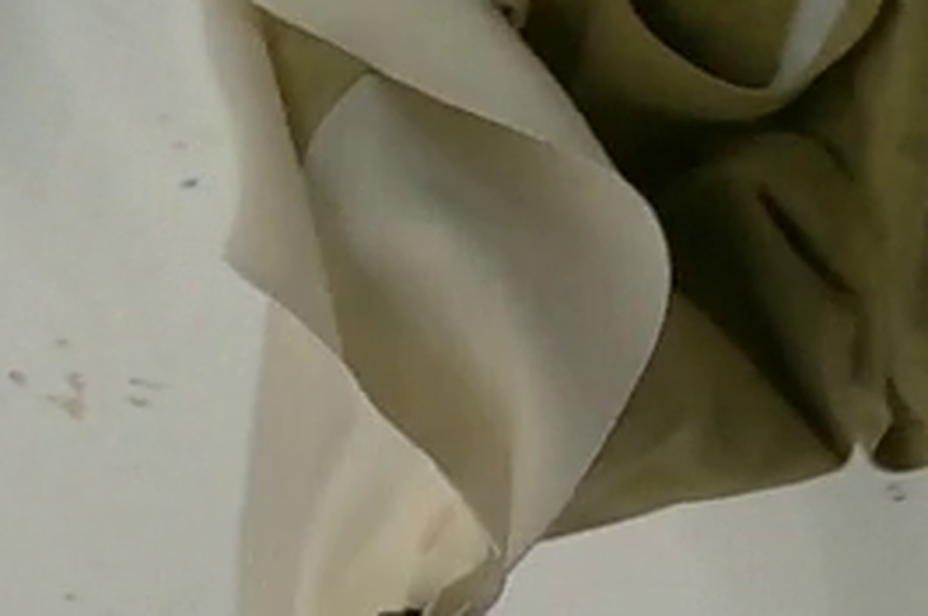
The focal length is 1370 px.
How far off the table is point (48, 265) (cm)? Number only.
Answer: 0.0
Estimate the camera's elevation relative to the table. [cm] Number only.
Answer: 21.5
